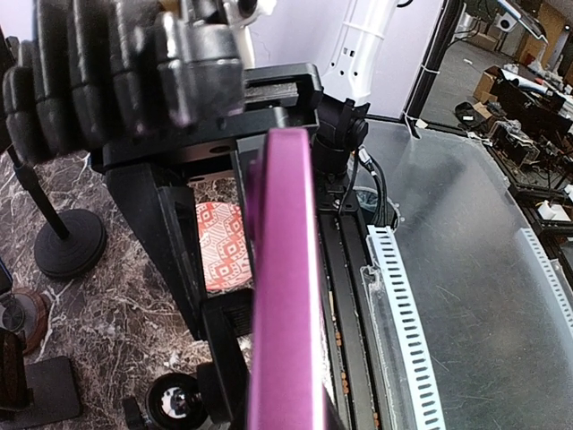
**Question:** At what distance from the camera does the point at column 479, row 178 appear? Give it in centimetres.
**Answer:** Looks like 58.6 centimetres.

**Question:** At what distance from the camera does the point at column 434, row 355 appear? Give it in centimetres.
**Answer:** Looks like 31.9 centimetres.

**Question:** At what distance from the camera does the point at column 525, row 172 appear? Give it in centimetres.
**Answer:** Looks like 220.4 centimetres.

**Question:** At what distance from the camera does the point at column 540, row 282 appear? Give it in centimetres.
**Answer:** Looks like 41.1 centimetres.

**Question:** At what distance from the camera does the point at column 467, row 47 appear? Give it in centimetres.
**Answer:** Looks like 467.2 centimetres.

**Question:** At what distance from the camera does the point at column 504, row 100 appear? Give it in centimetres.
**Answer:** Looks like 256.0 centimetres.

